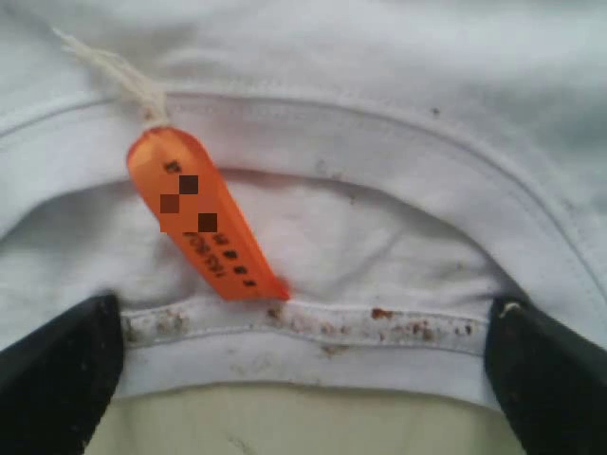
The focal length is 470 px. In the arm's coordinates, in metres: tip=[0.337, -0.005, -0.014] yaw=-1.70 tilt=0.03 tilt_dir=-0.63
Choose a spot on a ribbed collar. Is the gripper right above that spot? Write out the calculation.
Ribbed collar: pixel (313, 333)
Where the gripper would land: (307, 318)
Gap right in the picture ≈ 0.002 m
Gap up in the picture ≈ -0.005 m
Picture right, in the arm's axes = (cos(yaw), sin(yaw)) = (cos(-1.70), sin(-1.70)) = (-0.129, -0.992)
Picture up, in the arm's axes = (-sin(yaw), cos(yaw)) = (0.992, -0.129)
Move = gap right × picture right + gap up × picture up = 0.002 × (-0.129, -0.992) + (-0.005) × (0.992, -0.129) = (-0.005, -0.001) m
Target = tip + move = (0.337, -0.005) + (-0.005, -0.001) = (0.332, -0.006) m
Length of the move = √((-0.005)² + (-0.001)²) = 0.005 m
Lined up (within 0.02 m)? 0.005 < 0.02, so yes
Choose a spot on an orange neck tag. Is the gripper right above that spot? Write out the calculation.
Orange neck tag: pixel (205, 218)
Where the gripper would land: (307, 318)
Gap right in the picture ≈ -0.023 m
Gap up in the picture ≈ 0.032 m
Picture right, in the arm's axes = (cos(yaw), sin(yaw)) = (cos(-1.70), sin(-1.70)) = (-0.129, -0.992)
Picture up, in the arm's axes = (-sin(yaw), cos(yaw)) = (0.992, -0.129)
Move = gap right × picture right + gap up × picture up = -0.023 × (-0.129, -0.992) + 0.032 × (0.992, -0.129) = (0.035, 0.019) m
Target = tip + move = (0.337, -0.005) + (0.035, 0.019) = (0.372, 0.014) m
Length of the move = √(0.035² + 0.019²) = 0.040 m
Lined up (within 0.02 m)? 0.040 ≥ 0.02, so no
